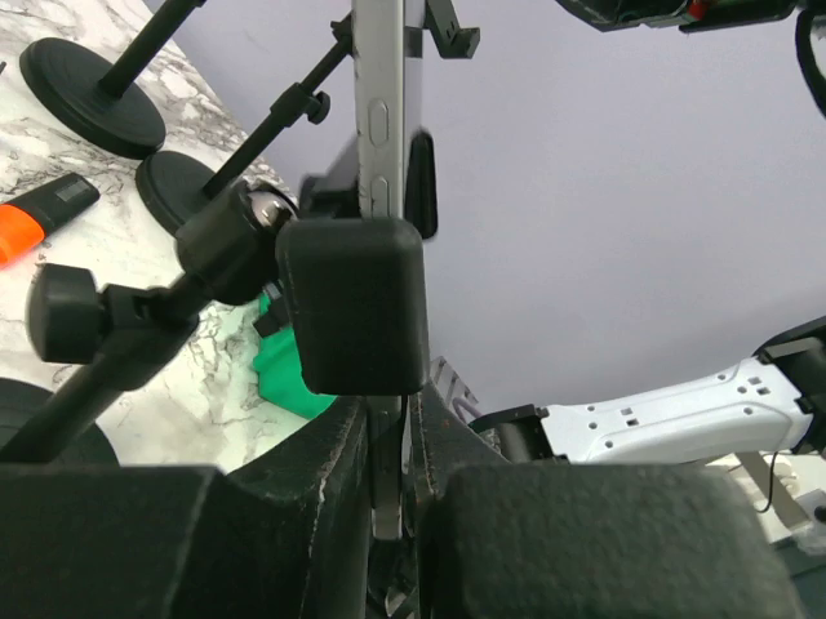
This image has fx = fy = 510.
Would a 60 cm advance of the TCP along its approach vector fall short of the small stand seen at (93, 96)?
No.
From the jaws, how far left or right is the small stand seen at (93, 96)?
Left by 25.5 cm.
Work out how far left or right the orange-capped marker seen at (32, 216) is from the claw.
Left by 22.0 cm.
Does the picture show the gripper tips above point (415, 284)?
No.
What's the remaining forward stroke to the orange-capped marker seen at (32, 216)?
15.3 cm.
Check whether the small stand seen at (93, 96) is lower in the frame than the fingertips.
No.
